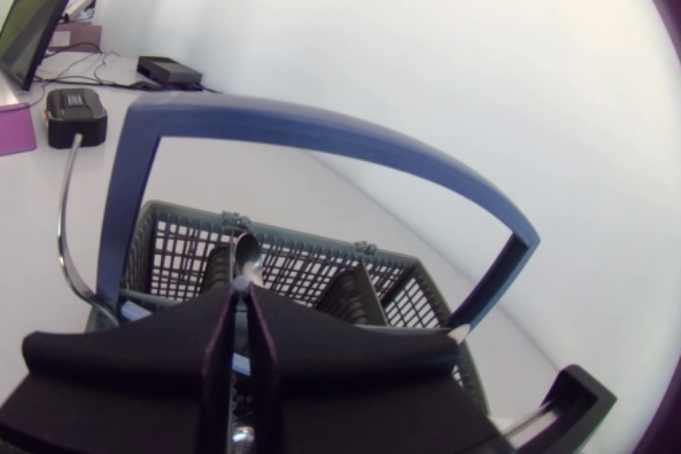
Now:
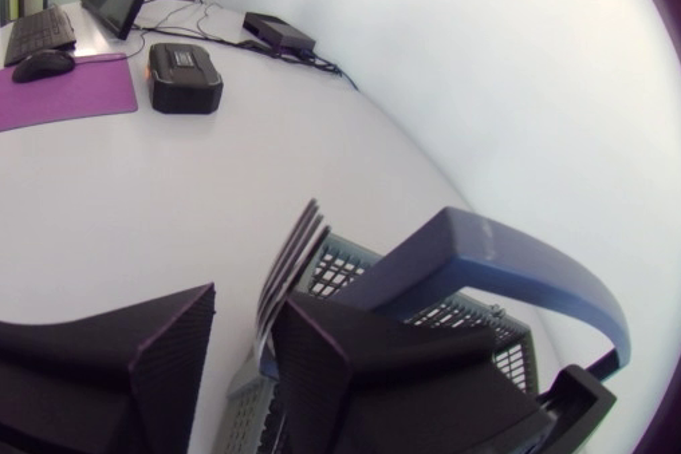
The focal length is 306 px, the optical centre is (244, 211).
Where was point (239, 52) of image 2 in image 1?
[129, 93]
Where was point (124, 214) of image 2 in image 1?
[23, 230]
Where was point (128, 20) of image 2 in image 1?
[29, 73]
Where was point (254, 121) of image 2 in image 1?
hidden
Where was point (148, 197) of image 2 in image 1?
[43, 215]
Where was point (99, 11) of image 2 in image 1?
[10, 68]
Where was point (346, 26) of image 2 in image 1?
[229, 55]
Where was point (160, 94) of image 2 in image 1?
[54, 131]
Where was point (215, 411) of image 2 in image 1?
hidden
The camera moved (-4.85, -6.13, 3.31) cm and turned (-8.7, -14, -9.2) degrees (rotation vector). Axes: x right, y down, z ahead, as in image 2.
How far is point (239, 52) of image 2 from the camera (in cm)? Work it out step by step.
In image 1: (129, 93)
Lens distortion: too large to triangulate
Depth by eye ≈ 66.5 cm
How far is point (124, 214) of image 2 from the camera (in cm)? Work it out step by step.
In image 1: (23, 230)
Lens distortion: too large to triangulate
Depth by eye ≈ 28.7 cm
